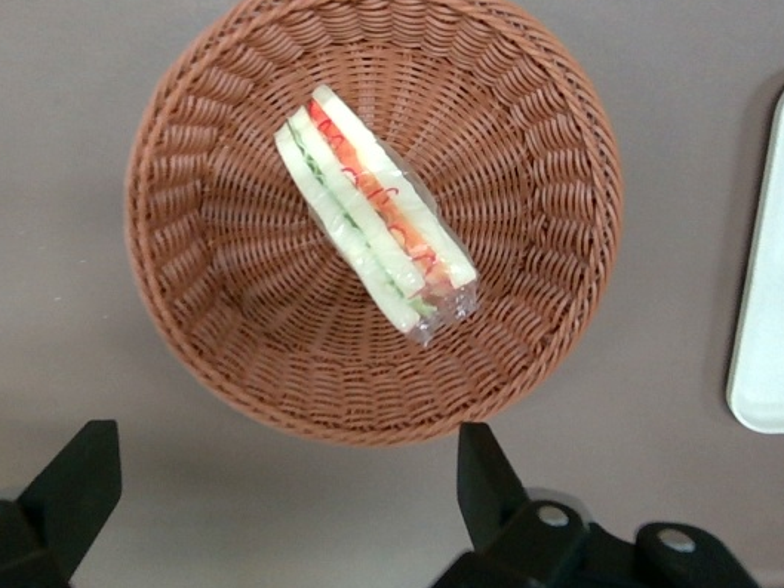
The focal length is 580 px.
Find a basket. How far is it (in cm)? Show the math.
Location: (452, 74)
Edge pixels: (128, 205), (620, 205)
Size in pixels = 620 − 128 = 492 px
True size ≈ 28.6 cm
Depth = focal length × true size / size in pixels = 580 × 28.6 / 492 = 33.7 cm
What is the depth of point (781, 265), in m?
0.398
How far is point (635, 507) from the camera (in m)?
0.457
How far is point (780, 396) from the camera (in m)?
0.426
